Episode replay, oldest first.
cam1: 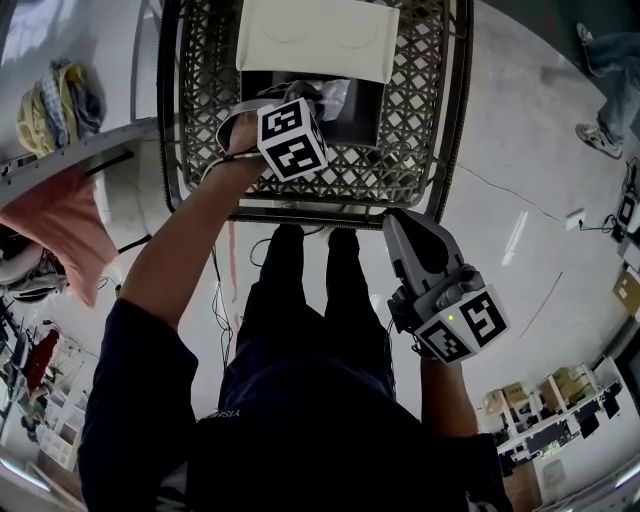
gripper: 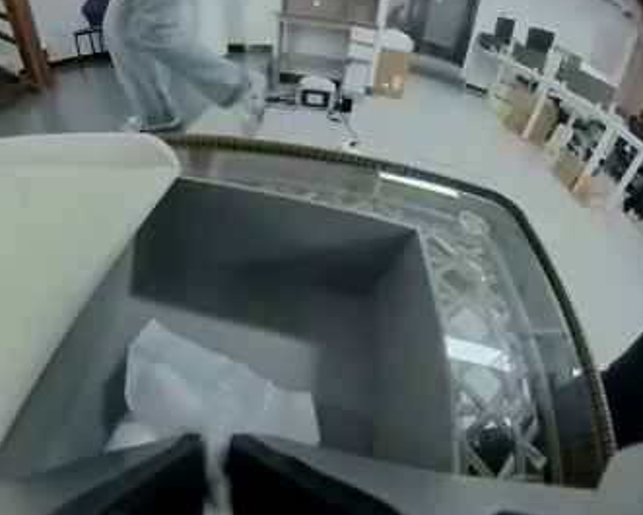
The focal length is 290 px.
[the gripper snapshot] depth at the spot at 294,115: 2.11 m
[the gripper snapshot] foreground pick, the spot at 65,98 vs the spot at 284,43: the spot at 65,98
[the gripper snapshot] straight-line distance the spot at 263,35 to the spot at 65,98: 1.77 m
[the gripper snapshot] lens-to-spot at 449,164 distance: 2.13 m
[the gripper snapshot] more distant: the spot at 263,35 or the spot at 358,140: the spot at 263,35
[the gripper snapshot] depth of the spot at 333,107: 2.30 m
